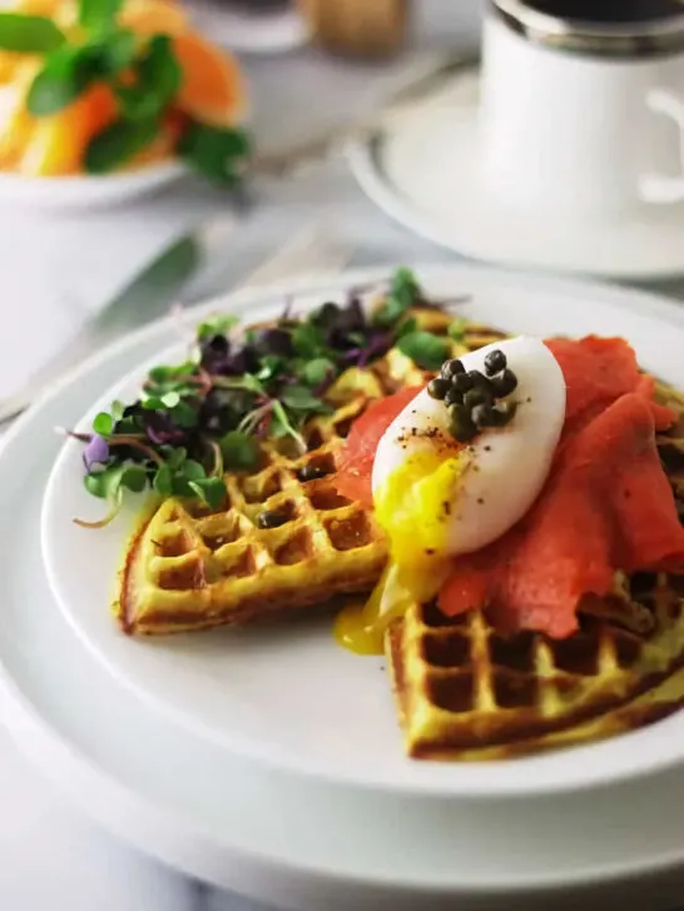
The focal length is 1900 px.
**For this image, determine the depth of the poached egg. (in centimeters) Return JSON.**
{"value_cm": 39.6}

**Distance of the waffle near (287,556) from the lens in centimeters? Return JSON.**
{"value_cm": 41.4}

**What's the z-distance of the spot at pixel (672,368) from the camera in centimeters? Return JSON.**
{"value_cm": 47.3}

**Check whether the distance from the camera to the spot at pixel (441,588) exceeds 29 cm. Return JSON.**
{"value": true}

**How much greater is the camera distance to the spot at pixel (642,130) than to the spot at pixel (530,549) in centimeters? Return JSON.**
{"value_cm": 14.7}

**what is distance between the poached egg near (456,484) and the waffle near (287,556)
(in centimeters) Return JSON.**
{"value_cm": 4.3}

